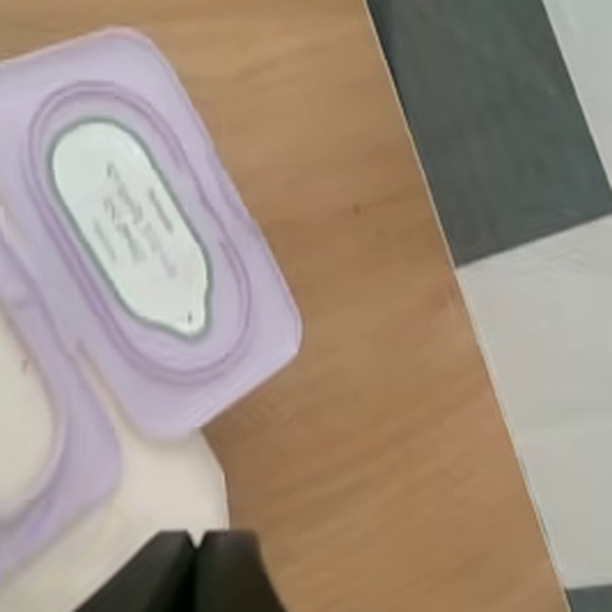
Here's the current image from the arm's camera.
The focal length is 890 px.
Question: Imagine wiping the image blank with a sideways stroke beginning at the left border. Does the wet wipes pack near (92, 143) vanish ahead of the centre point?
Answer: yes

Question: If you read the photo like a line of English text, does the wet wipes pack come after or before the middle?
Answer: before

